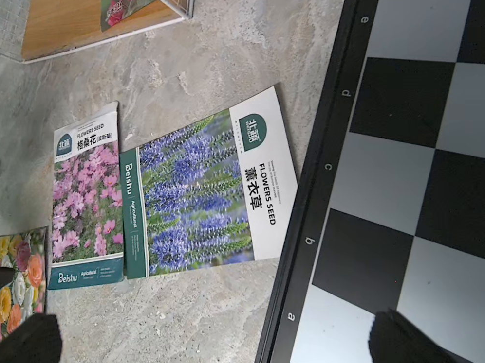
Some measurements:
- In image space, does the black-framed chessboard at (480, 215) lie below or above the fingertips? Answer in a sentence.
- The black-framed chessboard at (480, 215) appears above the fingertips in the camera image.
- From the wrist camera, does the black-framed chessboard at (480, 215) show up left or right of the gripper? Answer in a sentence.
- To grasp the black-framed chessboard at (480, 215), the jaws have to slide right.
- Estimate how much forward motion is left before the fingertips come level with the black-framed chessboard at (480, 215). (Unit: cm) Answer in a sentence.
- The remaining forward travel before the fingers are even with the black-framed chessboard at (480, 215) is 5.3 cm.
